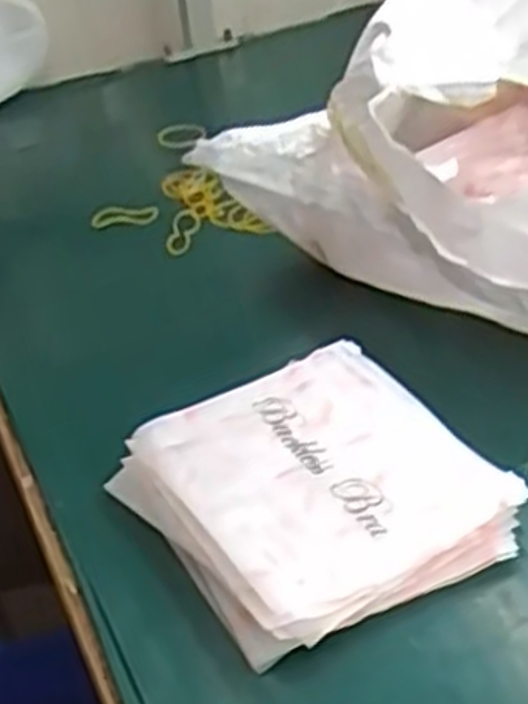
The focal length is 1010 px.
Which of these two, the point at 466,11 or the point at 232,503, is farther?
the point at 466,11

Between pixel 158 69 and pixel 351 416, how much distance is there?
2.349ft

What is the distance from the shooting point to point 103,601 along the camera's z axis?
54.7cm

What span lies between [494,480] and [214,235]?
1.998 ft

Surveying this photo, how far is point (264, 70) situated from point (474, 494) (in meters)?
0.809

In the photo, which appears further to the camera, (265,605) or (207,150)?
(207,150)

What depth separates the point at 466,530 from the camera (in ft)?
1.708

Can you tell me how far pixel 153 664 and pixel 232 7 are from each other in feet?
3.752

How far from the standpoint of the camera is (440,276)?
670 mm

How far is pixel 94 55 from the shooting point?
142.3 centimetres

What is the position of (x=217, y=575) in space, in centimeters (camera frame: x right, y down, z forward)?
(-2.5, 11.8, 52.6)

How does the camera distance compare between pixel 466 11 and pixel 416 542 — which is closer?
pixel 416 542

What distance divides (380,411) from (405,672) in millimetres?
175

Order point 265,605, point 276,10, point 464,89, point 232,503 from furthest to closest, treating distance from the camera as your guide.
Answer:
point 276,10, point 464,89, point 232,503, point 265,605

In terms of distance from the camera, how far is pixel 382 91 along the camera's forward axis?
2.232ft

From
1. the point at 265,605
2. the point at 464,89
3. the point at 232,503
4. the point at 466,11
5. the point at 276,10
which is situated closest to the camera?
the point at 265,605

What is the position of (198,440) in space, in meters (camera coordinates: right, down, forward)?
(-0.039, 0.053, 0.604)

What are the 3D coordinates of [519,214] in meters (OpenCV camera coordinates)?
(0.147, -0.078, 0.593)

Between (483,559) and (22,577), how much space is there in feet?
3.772

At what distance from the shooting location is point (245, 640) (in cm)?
50.4

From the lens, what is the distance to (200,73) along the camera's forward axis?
4.038 feet

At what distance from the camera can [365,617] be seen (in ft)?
1.634

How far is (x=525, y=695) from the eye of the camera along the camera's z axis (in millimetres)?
457
